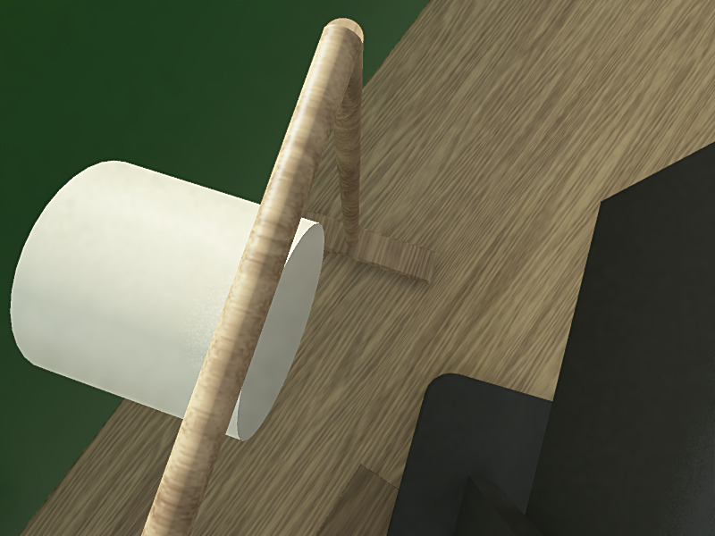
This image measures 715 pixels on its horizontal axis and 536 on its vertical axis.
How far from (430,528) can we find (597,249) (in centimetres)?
27.6

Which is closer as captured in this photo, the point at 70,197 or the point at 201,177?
the point at 70,197

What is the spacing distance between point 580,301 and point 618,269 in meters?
0.055

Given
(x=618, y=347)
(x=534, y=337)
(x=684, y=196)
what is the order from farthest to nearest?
(x=534, y=337), (x=618, y=347), (x=684, y=196)

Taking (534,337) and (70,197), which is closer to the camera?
(70,197)

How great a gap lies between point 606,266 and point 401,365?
201 millimetres

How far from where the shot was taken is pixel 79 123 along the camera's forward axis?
45.0 cm

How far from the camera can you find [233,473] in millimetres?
486

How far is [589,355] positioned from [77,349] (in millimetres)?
313

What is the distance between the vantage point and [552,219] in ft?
1.685

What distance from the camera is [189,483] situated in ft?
0.437

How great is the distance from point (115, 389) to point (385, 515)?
35.5 cm

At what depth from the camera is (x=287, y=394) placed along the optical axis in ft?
1.620

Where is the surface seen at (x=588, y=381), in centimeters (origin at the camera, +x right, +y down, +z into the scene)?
(15.3, 7.5, 35.6)

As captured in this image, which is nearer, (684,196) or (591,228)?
(684,196)

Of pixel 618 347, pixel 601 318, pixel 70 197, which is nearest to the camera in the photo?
pixel 70 197

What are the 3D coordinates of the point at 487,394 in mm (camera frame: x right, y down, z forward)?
(117, 113, 483)

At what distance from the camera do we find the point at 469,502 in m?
0.448

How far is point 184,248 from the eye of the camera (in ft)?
0.589

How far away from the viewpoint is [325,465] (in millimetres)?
487

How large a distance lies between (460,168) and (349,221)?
0.602 ft

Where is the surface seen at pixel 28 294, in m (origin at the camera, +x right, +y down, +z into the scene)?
(-0.110, 0.009, 0.180)

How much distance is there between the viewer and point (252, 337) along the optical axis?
139 millimetres
